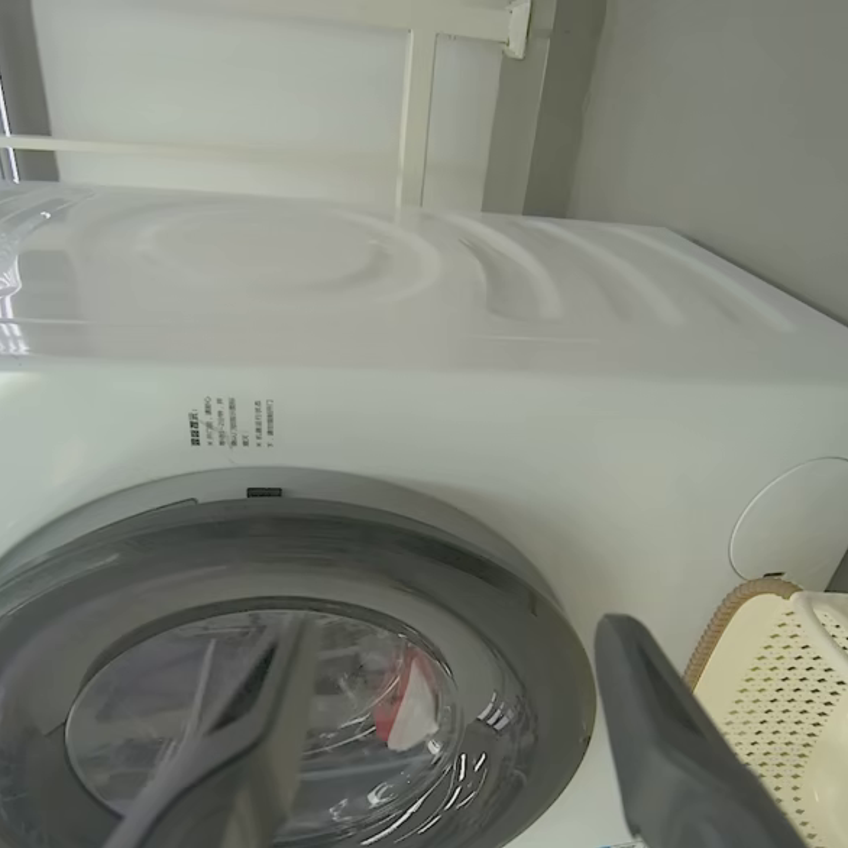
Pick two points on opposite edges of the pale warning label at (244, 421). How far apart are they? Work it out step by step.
True size ≈ 4.5 cm
Endpoints: (188, 421), (275, 421)
Apparent size = 275 − 188 = 87 px
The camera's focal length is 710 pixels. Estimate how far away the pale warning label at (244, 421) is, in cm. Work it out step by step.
Depth = focal length × true size / apparent size = 710 × 4.5 / 87 = 36.7 cm
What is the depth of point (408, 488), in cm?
41.4
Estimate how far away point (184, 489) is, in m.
0.383
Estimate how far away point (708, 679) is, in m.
0.522
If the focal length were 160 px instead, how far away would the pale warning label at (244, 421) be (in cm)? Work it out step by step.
Depth = focal length × true size / apparent size = 160 × 4.5 / 87 = 8.3 cm
